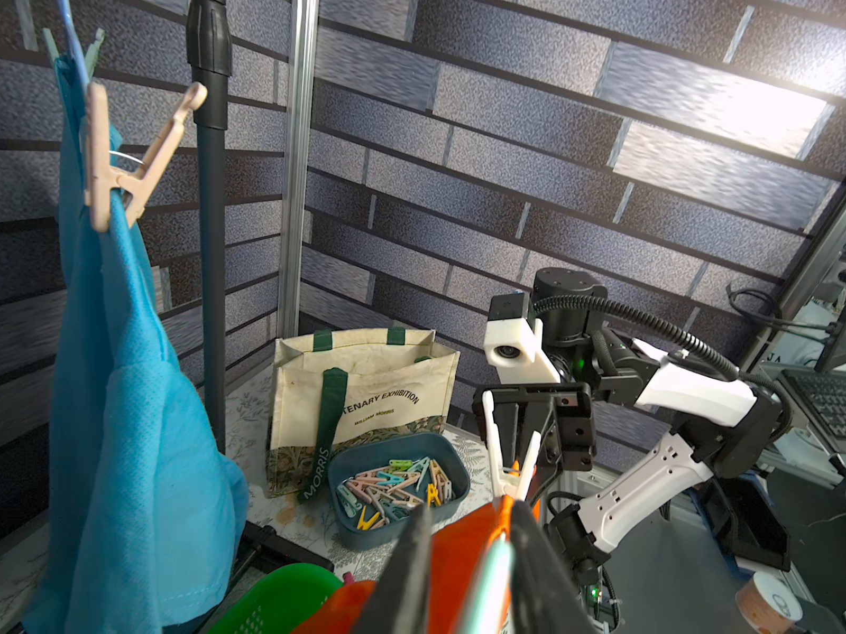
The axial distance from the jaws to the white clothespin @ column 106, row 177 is 104 mm.
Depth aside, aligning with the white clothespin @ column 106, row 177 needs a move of 159 mm to the left and 68 mm up.
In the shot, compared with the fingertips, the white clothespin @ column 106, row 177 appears higher.
